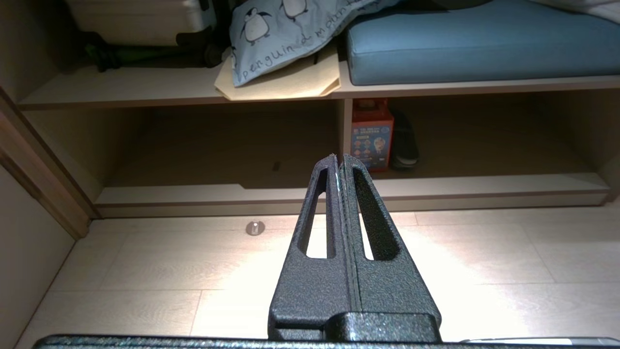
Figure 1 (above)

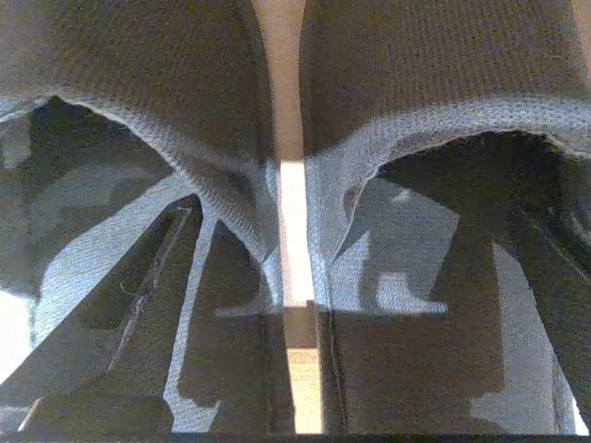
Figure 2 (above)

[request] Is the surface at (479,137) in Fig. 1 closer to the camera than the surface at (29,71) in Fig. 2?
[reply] nope
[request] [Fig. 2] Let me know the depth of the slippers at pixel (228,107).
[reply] 5.2 in
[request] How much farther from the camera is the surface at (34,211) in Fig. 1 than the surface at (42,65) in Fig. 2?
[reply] 29.9 in
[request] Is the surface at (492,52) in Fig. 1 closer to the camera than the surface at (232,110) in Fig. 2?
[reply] nope
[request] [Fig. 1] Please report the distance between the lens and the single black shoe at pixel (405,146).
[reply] 40.0 in
